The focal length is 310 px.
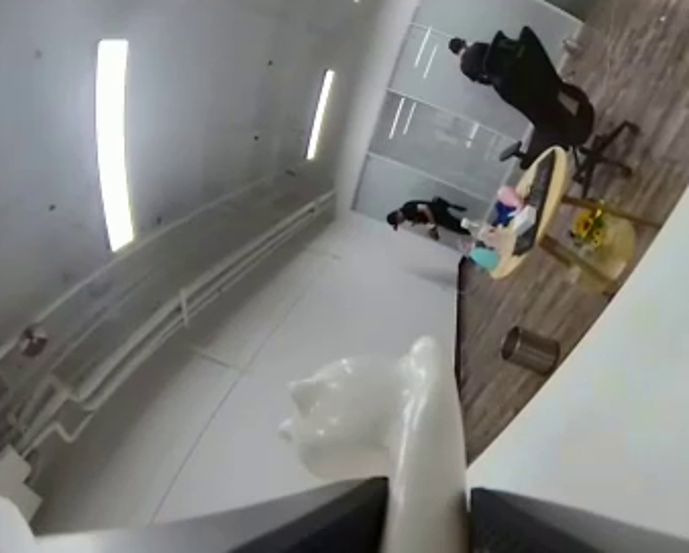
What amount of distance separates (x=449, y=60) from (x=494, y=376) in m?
4.600

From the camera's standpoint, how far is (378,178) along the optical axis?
5519mm

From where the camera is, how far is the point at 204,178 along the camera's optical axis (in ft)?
12.803

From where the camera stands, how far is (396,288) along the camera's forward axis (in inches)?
177.25

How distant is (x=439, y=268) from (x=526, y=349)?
3810mm

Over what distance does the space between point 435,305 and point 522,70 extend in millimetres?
3436

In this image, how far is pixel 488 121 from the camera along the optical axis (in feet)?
14.234

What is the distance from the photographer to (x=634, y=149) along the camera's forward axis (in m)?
1.379

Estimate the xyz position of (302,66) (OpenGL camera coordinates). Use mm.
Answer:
(-788, 3308, -4647)

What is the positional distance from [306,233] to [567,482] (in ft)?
17.092

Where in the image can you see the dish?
(406, 525)

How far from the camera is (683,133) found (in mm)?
952

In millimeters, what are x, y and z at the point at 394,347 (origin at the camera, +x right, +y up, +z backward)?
(564, -828, -3491)

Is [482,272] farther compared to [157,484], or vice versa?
[482,272]

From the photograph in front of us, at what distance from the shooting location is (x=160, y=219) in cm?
342.3

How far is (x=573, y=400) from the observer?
370 millimetres

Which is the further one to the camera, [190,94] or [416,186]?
[416,186]

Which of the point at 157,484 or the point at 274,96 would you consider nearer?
the point at 157,484
